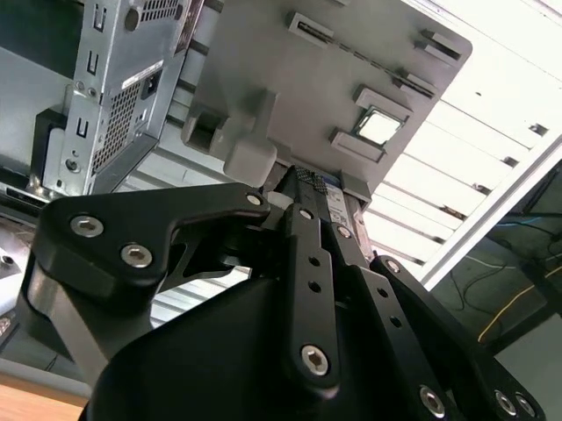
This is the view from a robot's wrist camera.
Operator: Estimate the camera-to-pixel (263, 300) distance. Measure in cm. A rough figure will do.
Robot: 8
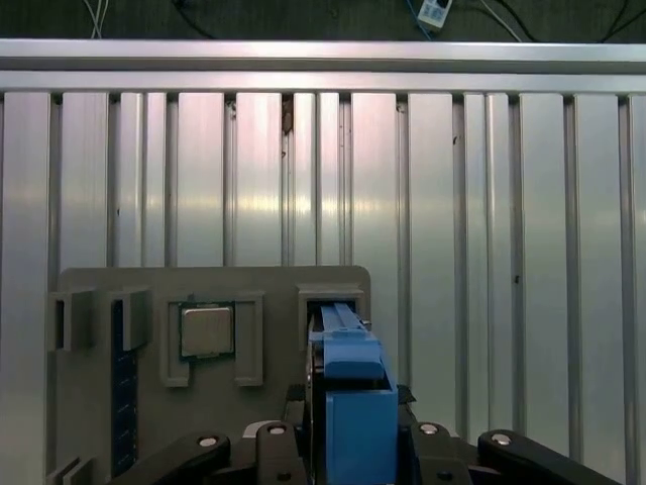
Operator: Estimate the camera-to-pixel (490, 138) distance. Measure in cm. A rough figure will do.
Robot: 28
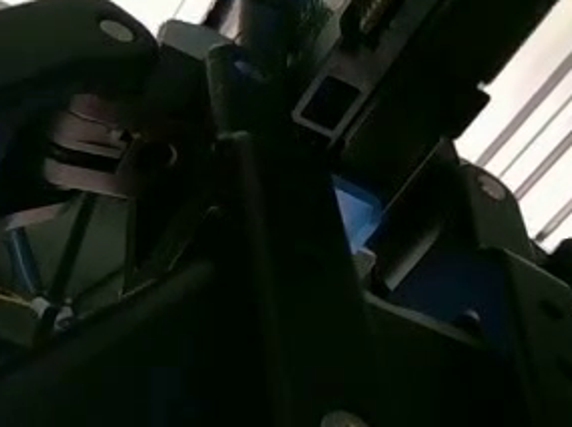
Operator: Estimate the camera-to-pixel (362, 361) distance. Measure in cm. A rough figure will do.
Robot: 8
